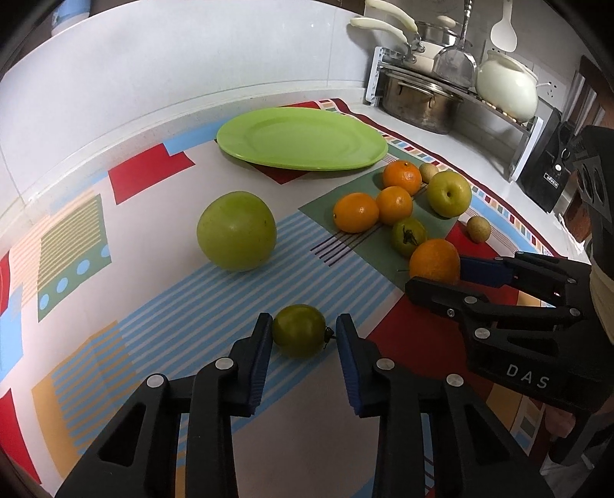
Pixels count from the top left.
With equal real widths, which would appear narrower in the image: the larger green fruit near (235, 230) or the small yellow fruit near (478, 227)?
the small yellow fruit

Between the claim that the larger green fruit near (235, 230) is further left than the small yellow fruit near (478, 227) and the claim that the small yellow fruit near (478, 227) is further left than the larger green fruit near (235, 230), which is correct, the first claim or the second claim?
the first claim

A laser rangefinder at the camera fires one pulse that strikes both the larger green fruit near (235, 230) and the small yellow fruit near (478, 227). Does the reflection off the larger green fruit near (235, 230) come back later?
no

Sweeping a vertical line from the image's left edge toward its right, would it reach the orange near (355, 211) before the small yellow fruit near (478, 227)?
yes

